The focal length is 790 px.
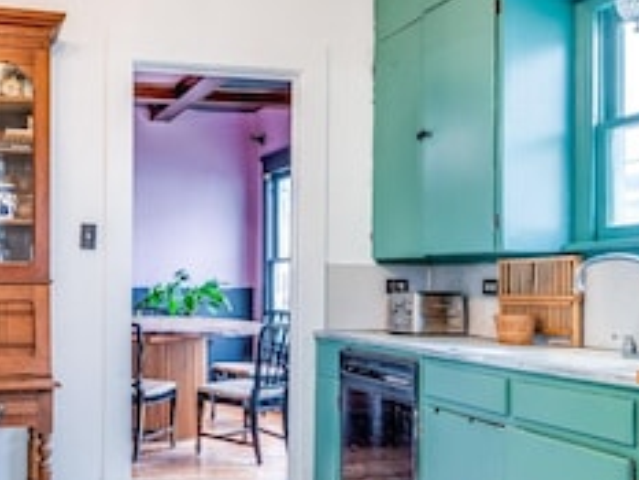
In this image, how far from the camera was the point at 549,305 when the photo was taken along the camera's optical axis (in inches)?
131

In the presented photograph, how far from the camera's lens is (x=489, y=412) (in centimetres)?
275

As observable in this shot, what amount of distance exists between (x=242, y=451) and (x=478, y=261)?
7.74 feet

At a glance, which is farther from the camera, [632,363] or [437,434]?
[437,434]

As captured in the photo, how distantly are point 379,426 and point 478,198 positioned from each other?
100 centimetres

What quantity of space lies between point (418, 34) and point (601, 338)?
5.07 ft

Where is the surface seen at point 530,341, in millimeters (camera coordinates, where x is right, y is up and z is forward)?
(786, -411, 3305)

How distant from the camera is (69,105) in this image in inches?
137

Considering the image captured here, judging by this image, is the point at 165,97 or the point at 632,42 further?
the point at 165,97

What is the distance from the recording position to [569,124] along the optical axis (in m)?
3.44

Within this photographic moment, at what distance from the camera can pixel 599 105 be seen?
340cm

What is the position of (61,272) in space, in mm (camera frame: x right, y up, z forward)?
(-1163, -145, 3405)

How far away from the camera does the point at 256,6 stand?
3.93 metres

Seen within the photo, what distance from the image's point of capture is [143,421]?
5243mm

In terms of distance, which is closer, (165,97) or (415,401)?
(415,401)

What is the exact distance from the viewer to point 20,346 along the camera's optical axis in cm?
312

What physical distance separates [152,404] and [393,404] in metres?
2.37

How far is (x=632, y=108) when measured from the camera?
10.8 ft

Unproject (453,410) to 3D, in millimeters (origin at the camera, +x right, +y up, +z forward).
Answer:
(452, -614, 2929)

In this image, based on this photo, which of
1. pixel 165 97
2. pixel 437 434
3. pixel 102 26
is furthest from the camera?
pixel 165 97

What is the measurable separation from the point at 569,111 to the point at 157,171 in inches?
205

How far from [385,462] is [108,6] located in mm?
2352

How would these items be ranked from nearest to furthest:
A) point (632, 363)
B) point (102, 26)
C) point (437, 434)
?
point (632, 363) → point (437, 434) → point (102, 26)
